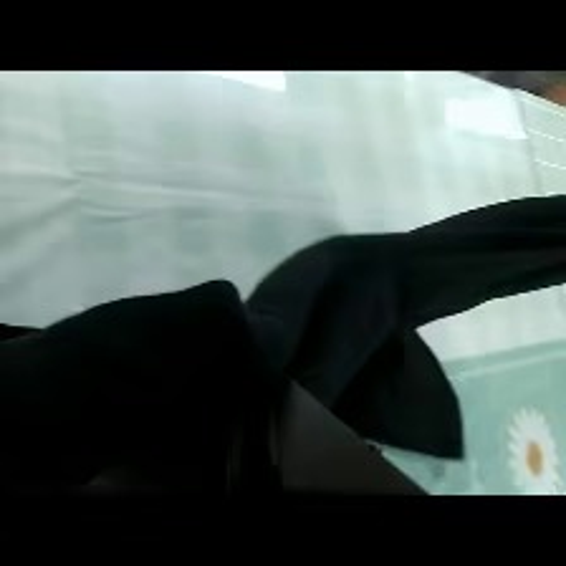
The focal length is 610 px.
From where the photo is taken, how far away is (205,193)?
1.533 ft

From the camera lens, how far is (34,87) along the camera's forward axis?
398mm

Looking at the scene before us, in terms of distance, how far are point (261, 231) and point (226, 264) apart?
0.047m

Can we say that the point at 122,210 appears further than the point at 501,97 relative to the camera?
No

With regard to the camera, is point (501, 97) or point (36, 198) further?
point (501, 97)

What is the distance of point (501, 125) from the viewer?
2.579ft

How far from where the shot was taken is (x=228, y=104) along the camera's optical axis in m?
0.499

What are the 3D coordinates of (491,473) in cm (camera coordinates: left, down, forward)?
(-23.9, 19.1, 63.8)

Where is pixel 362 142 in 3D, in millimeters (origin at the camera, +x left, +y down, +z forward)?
(-97, -148, 597)

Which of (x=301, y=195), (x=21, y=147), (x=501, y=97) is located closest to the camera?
(x=21, y=147)

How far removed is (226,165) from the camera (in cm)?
48.4

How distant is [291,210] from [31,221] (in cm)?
22.1

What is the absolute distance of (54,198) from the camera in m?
0.392

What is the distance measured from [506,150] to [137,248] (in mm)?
557

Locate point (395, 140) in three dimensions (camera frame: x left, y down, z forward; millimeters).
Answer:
(-137, -159, 632)

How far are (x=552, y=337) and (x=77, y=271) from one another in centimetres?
61.9

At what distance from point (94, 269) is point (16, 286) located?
5.2 centimetres

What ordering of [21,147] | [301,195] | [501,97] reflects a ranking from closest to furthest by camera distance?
1. [21,147]
2. [301,195]
3. [501,97]

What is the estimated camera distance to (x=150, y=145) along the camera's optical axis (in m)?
0.444

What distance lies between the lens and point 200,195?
0.464m

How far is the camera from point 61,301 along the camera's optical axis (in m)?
0.385

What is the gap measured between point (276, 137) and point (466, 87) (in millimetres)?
347
